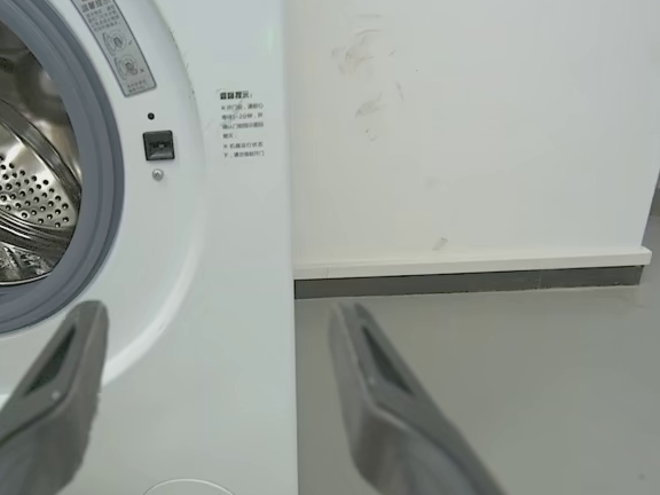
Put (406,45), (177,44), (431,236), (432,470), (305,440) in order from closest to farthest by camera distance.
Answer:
(432,470) < (177,44) < (305,440) < (406,45) < (431,236)

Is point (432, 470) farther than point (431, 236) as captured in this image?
No

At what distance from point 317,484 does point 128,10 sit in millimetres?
609

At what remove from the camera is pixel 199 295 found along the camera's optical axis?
0.461m

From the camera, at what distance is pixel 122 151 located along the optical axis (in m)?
0.427

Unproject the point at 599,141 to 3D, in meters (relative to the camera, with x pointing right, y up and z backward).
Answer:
(0.447, 0.177, -1.090)

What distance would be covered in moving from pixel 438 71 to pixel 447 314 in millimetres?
431

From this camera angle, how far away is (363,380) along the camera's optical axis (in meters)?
0.094

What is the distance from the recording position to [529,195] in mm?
1118

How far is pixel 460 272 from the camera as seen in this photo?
1.164 metres

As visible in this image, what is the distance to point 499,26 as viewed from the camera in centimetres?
98.9

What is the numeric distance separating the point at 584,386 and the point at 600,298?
284 mm

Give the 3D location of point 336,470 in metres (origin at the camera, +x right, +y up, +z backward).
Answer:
(0.008, -0.299, -0.763)

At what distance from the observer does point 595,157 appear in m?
1.100

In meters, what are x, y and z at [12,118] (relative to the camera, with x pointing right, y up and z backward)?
(-0.455, 0.190, -0.760)

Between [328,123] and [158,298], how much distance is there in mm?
616

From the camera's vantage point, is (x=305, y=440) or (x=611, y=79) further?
(x=611, y=79)

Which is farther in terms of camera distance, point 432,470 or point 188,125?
point 188,125

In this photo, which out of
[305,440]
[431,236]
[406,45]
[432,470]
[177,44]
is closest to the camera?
[432,470]

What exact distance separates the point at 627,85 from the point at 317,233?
0.554 meters

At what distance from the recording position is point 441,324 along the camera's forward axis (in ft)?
3.566

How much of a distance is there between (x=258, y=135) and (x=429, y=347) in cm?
70.0

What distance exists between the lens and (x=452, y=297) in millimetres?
1179
